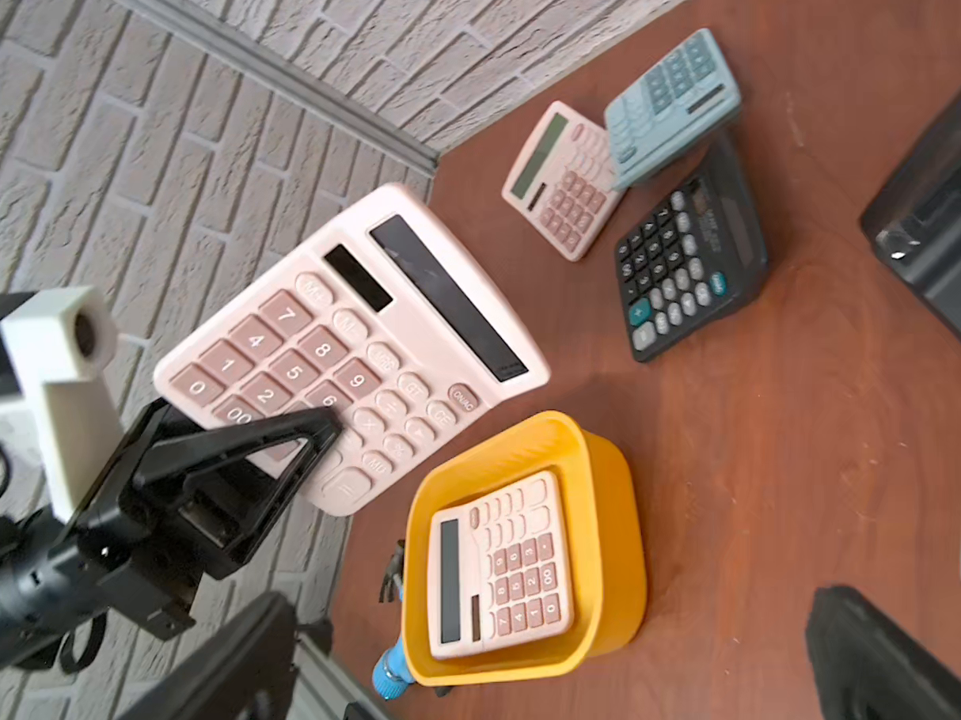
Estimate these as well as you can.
Which of left or right would make the claim 'the pale pink plastic calculator at (375, 328) isn't on the gripper's ___' the truth, judging by the camera view? Answer: Right.
Would a gripper entering from the right border of the photo reach the black plastic calculator at (692, 259) sooner than one entering from the left border? Answer: Yes.
If you stuck a marker halfway between the black plastic calculator at (692, 259) and the pale pink plastic calculator at (375, 328), which side of the marker would the pale pink plastic calculator at (375, 328) be on, right or left? Answer: Left.
If I tell someone to run a cable straight from the camera to one object, which needs less cable, the black plastic calculator at (692, 259) or the pale pink plastic calculator at (375, 328)? Answer: The pale pink plastic calculator.
